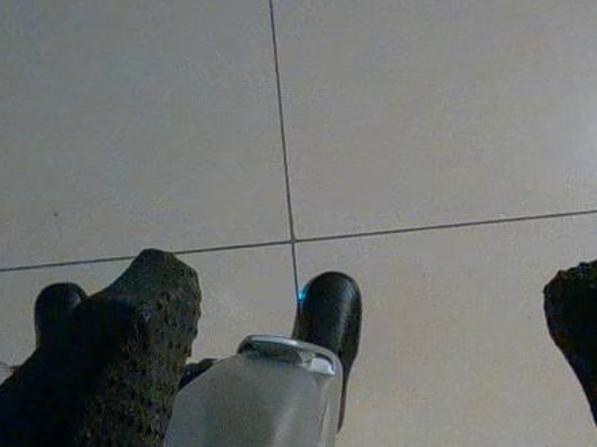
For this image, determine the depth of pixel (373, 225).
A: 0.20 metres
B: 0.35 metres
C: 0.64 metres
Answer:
C
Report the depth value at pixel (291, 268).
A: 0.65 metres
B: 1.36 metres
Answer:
A
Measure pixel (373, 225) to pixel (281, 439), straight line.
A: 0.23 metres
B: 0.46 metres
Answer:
B
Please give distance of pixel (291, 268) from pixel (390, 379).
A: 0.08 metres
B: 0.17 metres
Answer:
B
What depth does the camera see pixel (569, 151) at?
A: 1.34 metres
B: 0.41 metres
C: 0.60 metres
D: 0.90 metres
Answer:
C
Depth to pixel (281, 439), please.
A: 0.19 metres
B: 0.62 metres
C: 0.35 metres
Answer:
A
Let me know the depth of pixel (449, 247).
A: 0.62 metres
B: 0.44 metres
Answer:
A
